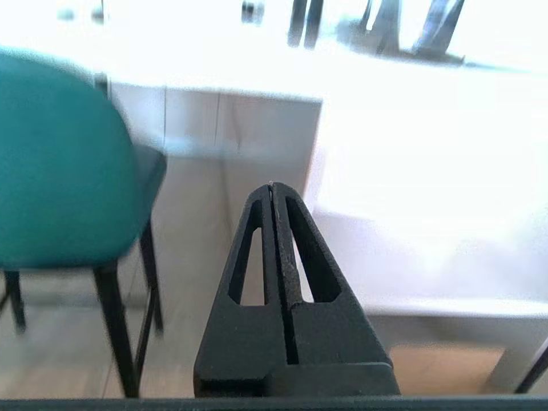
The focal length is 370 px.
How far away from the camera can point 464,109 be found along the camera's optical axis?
1.708 ft

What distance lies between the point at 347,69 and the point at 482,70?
0.302 m

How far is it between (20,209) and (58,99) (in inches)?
6.65

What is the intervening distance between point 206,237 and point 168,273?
29.6cm

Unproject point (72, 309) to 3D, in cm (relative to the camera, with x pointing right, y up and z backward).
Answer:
(-65.8, -33.9, -114.0)

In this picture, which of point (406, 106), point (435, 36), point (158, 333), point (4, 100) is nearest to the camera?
point (4, 100)

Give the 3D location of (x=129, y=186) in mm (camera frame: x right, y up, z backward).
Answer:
(-205, 27, -507)

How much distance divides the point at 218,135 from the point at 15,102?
2.037 m

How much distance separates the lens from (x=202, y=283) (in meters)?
1.367

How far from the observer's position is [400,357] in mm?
768

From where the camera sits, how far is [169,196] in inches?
75.17

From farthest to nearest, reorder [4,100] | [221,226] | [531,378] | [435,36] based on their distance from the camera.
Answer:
[221,226]
[531,378]
[435,36]
[4,100]

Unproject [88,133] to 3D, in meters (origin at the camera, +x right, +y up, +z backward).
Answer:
(-0.215, 0.084, -0.407)

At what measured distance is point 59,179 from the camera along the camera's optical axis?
0.427 metres

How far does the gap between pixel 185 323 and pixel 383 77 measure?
3.263 feet

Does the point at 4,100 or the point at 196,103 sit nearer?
the point at 4,100

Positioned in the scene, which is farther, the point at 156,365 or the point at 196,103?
the point at 196,103

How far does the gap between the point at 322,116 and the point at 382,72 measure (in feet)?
0.289

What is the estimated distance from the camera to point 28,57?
338mm

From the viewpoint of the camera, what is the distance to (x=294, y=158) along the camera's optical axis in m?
0.600

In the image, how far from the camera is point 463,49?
0.591m

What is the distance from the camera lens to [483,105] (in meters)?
0.527

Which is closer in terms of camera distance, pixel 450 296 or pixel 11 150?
pixel 11 150
